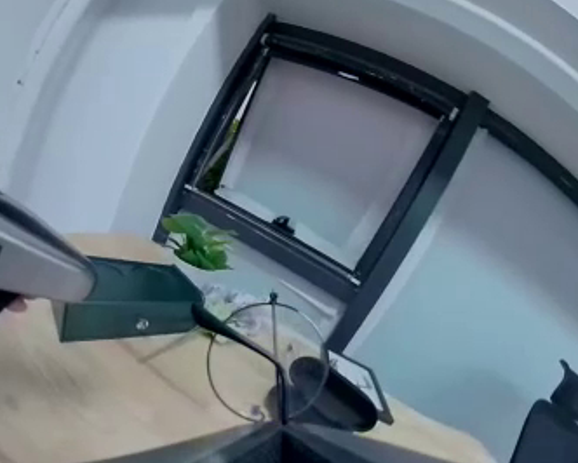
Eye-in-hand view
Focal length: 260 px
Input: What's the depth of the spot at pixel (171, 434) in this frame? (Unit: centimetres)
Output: 24.3 centimetres.
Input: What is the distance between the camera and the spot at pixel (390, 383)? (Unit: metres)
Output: 0.967 metres.
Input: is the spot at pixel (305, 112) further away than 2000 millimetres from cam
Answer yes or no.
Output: No.
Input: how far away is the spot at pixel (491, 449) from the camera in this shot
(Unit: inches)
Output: 31.5 inches.
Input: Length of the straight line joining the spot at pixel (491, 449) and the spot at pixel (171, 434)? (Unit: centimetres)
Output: 151.7 centimetres.
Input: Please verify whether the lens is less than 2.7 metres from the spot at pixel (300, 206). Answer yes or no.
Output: Yes.
